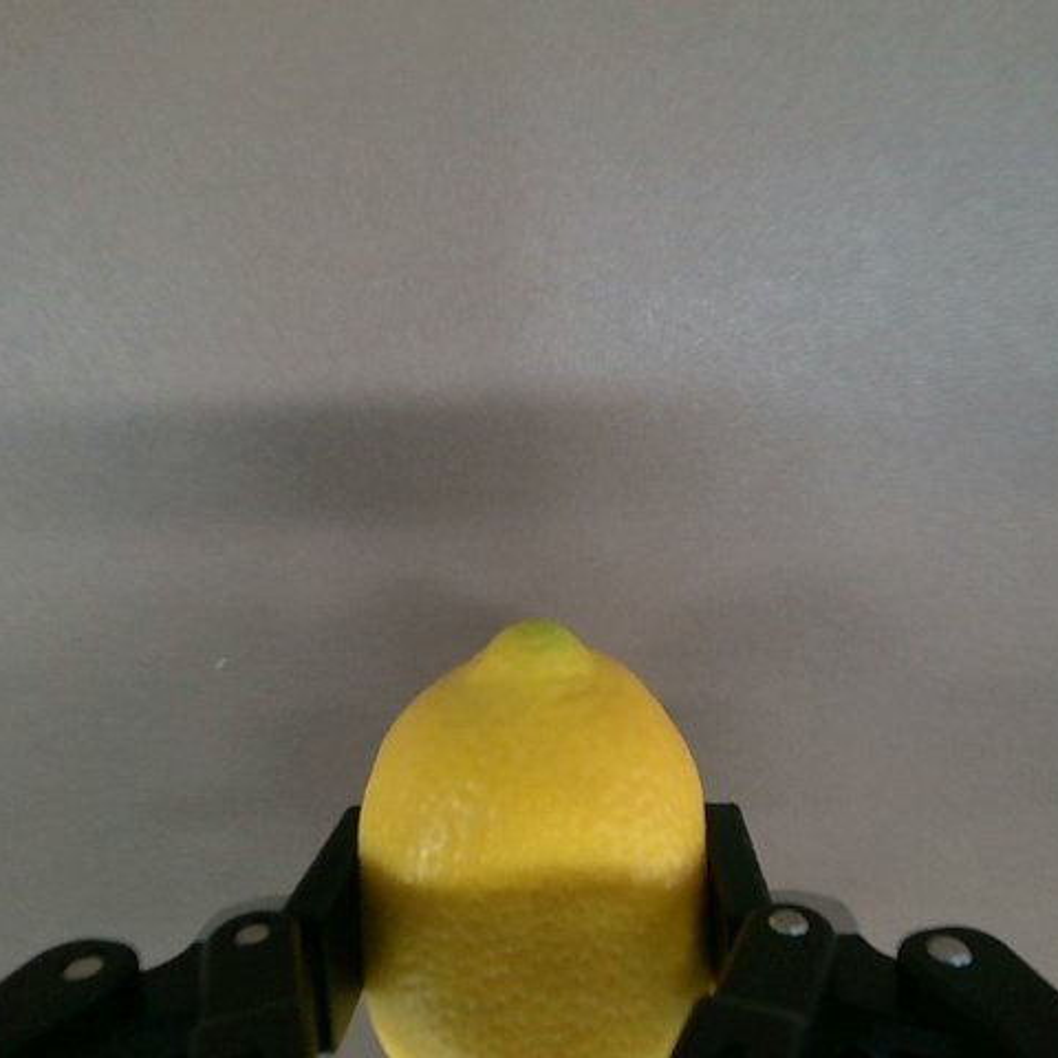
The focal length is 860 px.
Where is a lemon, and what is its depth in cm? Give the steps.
Pixel: (532, 832)
Edges: (360, 839), (704, 839)
Size in pixels = 704 − 360 = 344 px
Physical size ≈ 5.3 cm
Distance from the camera = focal length × physical size ÷ size in pixels = 860 × 5.3 ÷ 344 = 13.2 cm
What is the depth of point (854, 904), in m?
0.223
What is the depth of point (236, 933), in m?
0.112
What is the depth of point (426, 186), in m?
0.193
